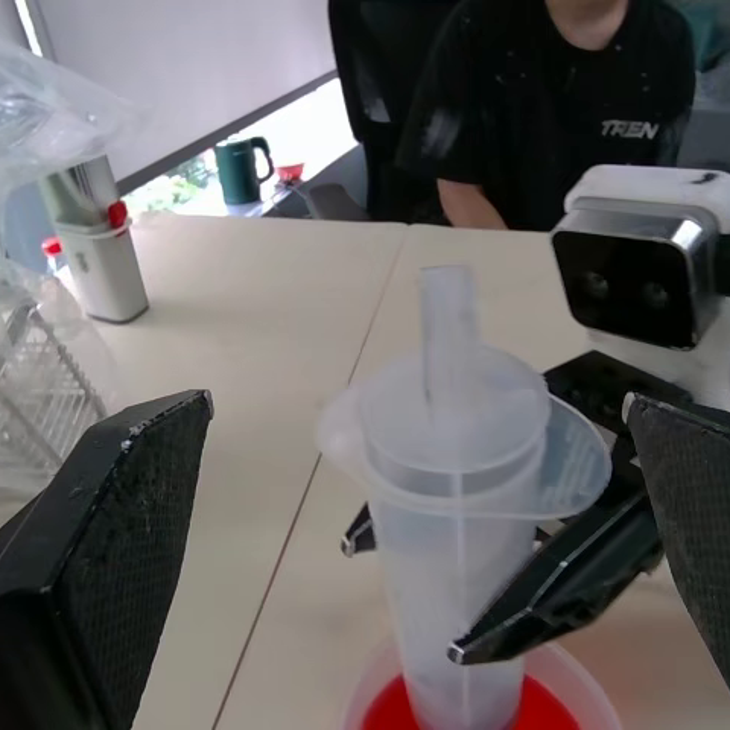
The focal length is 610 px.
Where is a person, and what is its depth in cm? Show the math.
Location: (558, 107)
Opposite edges: (408, 115), (688, 115)
Span in pixels = 688 - 408 = 280 px
Real span ≈ 41.6 cm
Distance = focal length * real span / span in pixels = 610 * 41.6 / 280 = 90.6 cm
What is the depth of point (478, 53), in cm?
86.1
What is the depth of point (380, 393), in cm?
14.0
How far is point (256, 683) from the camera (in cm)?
30.7
